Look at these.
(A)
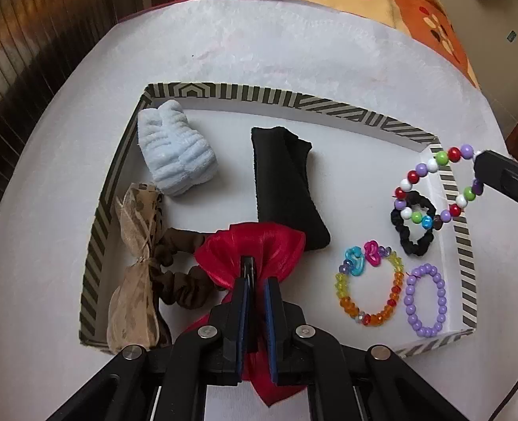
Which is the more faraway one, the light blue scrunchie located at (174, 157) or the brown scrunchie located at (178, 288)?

The light blue scrunchie.

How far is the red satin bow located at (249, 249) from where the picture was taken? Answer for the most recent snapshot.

13.7 cm.

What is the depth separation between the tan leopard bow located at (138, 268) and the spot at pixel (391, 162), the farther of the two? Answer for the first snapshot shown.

11.5 cm.

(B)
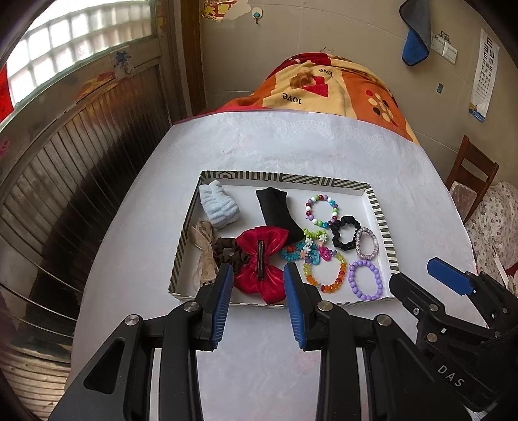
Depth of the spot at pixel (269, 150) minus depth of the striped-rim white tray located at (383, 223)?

12.9 cm.

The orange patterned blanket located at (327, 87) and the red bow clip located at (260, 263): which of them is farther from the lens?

The orange patterned blanket.

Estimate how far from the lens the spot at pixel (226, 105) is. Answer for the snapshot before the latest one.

22.5 cm.

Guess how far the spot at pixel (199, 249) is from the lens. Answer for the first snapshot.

14.8 cm.

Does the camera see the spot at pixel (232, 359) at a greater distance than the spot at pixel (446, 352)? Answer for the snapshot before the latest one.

No.

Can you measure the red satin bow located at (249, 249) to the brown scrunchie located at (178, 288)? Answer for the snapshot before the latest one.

5.0 cm.

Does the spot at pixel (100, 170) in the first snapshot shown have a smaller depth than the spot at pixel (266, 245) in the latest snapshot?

Yes.

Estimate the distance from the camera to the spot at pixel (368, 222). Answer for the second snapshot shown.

34.0 cm.

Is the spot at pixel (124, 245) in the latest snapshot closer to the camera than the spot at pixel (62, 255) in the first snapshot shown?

No.

